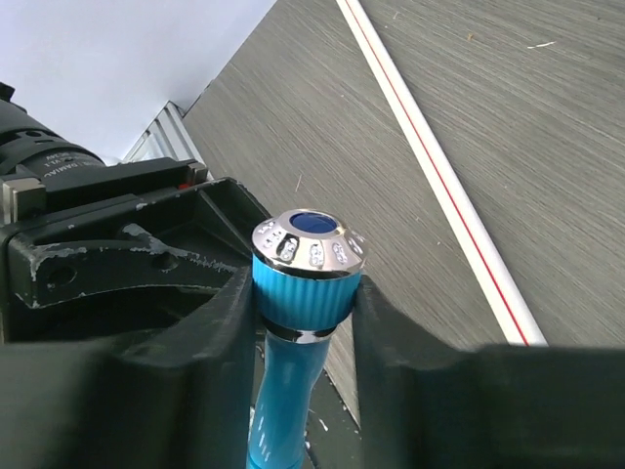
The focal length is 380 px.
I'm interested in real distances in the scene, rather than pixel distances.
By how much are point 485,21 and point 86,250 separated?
0.448 meters

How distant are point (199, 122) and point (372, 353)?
25.23 inches

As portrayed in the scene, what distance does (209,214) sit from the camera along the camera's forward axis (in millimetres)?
170

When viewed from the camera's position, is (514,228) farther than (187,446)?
Yes

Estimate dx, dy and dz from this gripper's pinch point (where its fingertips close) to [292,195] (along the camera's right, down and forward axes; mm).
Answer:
(-25, -67, 340)

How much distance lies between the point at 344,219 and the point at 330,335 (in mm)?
311

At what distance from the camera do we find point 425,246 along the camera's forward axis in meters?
0.373

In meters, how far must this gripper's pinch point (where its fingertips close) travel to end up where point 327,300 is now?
0.031

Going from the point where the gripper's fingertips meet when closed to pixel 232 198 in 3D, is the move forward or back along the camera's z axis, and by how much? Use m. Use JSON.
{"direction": "forward", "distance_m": 0.039}

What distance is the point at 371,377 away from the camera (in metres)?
0.097

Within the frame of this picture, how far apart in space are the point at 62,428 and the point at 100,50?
0.742m

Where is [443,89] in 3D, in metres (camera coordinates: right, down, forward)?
(0.140, -0.156, 0.409)

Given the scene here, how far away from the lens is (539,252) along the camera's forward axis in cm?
31.7

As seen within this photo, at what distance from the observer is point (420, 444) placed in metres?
0.063

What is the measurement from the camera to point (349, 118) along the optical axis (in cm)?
47.2

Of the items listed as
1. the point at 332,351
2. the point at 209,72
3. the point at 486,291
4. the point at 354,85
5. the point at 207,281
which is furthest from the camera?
the point at 209,72

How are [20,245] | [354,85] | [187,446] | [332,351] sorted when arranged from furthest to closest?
1. [354,85]
2. [332,351]
3. [20,245]
4. [187,446]

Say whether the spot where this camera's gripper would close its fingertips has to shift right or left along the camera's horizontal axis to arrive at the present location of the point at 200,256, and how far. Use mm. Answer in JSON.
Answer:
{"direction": "left", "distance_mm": 40}

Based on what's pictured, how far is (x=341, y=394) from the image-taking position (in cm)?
37.9

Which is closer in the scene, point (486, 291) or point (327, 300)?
point (327, 300)

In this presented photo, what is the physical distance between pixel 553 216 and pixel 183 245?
0.989ft

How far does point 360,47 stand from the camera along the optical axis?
0.494 m

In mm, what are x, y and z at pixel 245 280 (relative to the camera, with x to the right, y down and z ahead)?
(-23, 16, 128)

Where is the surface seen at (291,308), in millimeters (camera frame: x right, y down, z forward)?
(-7, 23, 120)

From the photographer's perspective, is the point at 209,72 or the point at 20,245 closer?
the point at 20,245

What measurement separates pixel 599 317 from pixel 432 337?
0.276 m

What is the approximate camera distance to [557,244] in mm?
311
